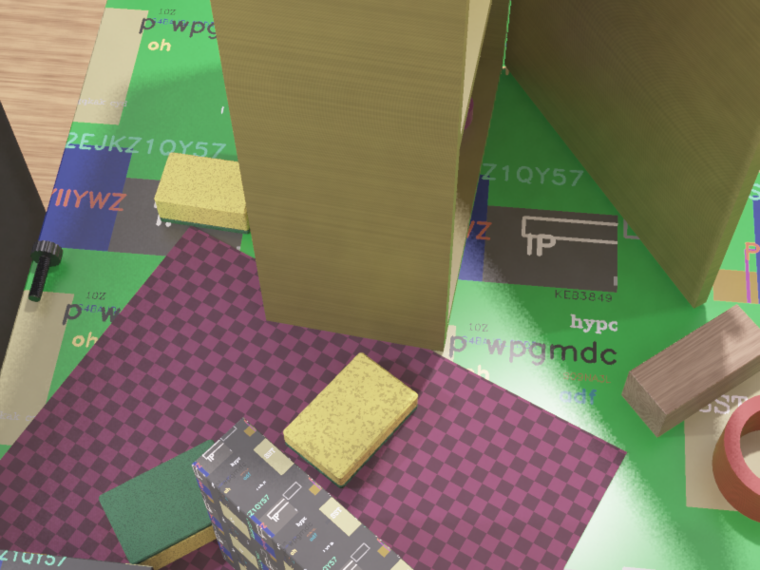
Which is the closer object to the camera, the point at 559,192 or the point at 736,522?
the point at 736,522

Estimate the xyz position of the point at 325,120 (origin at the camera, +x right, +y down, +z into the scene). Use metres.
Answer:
(-0.039, -0.117, 0.916)

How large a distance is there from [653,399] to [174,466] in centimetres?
40.9

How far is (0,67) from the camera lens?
2268mm

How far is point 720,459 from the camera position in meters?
1.085

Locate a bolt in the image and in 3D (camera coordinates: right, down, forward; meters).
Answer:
(44, 260), at (-0.316, -0.023, 1.208)

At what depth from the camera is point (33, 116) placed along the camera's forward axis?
221.1cm

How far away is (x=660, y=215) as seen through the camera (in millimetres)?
1171

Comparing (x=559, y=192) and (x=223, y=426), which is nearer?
(x=223, y=426)

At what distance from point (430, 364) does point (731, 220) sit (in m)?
0.293

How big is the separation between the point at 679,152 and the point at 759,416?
23.7 centimetres

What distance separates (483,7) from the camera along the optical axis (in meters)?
0.997

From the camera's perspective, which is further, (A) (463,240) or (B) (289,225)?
(A) (463,240)

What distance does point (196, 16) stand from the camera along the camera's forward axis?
139.2 centimetres

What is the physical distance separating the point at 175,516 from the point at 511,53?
1.921 ft

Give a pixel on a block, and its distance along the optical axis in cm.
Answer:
(694,370), 110.9 cm

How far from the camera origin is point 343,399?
112.1cm

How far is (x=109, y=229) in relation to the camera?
49.17 inches

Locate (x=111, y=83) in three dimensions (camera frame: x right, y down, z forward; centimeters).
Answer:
(-28.1, -21.1, 134.5)
